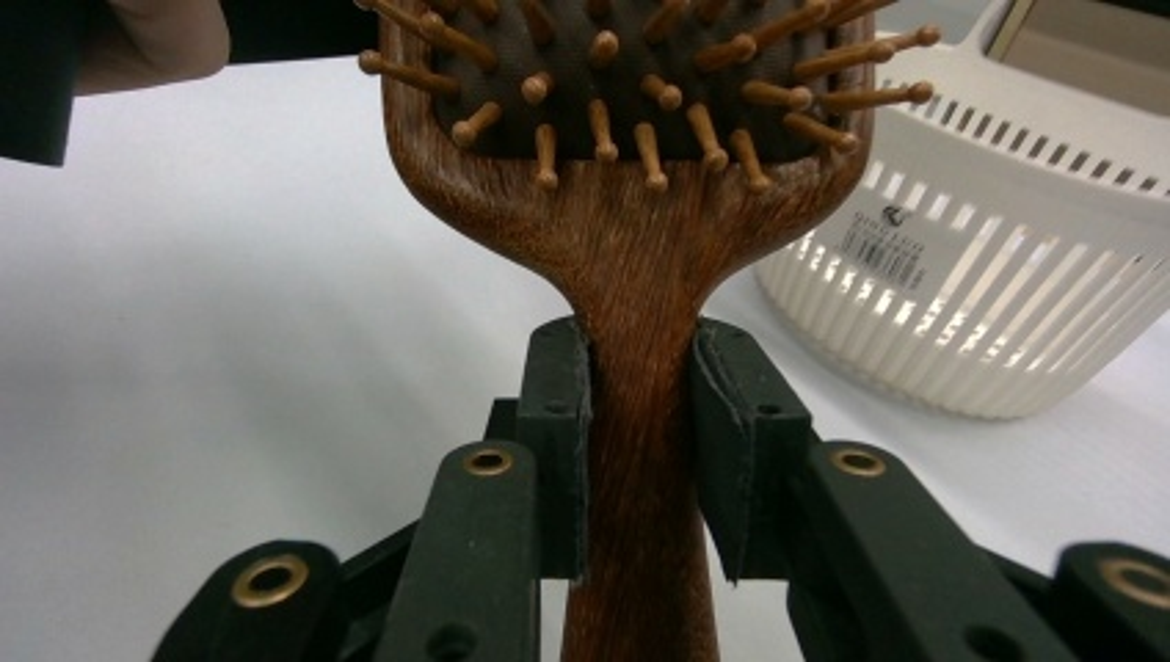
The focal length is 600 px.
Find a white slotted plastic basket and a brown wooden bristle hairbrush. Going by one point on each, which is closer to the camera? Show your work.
White slotted plastic basket: at (978, 282), depth ≈ 19.8 cm
Brown wooden bristle hairbrush: at (627, 136), depth ≈ 8.6 cm
Comparison: 8.6 < 19.8
Closer to the camera: brown wooden bristle hairbrush
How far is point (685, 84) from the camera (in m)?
0.085
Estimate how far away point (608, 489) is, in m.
0.086
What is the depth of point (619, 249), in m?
0.088
